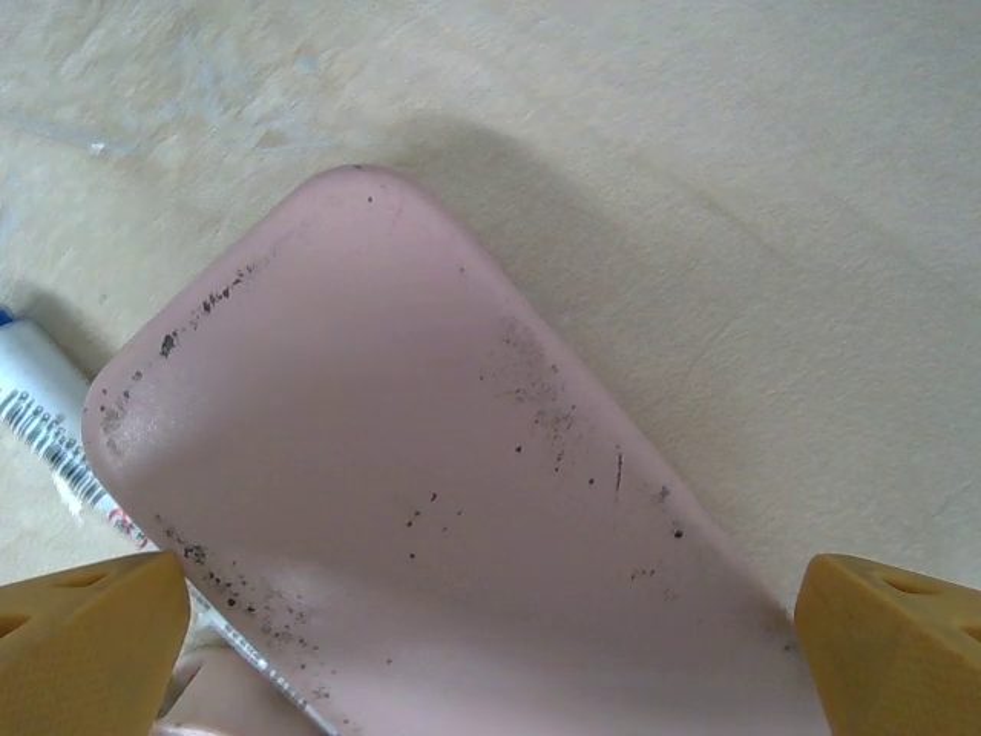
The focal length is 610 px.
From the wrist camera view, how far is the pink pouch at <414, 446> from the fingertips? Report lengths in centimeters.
About 2.5 centimeters from the pink pouch at <414, 446>.
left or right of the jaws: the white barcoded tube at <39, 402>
Should be left.
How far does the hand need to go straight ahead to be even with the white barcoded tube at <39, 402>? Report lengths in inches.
1.0 inches more.
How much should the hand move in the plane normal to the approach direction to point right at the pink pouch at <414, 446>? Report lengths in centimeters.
Shift 1.2 centimeters left and 2.1 centimeters up.
